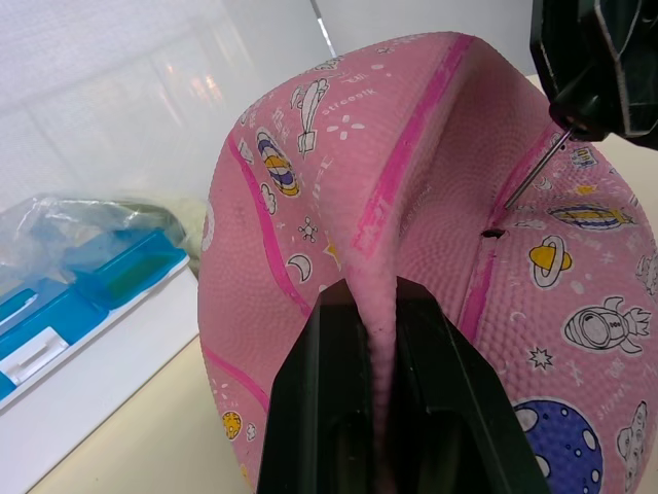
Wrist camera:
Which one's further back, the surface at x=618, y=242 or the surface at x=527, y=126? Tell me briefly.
I'd go with the surface at x=527, y=126.
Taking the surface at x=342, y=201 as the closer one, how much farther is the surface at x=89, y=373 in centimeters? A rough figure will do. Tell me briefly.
Roughly 23 cm.
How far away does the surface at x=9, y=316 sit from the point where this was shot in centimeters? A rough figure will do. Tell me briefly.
I'd estimate 33 cm.
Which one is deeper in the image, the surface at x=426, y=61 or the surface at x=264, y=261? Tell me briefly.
That would be the surface at x=264, y=261.
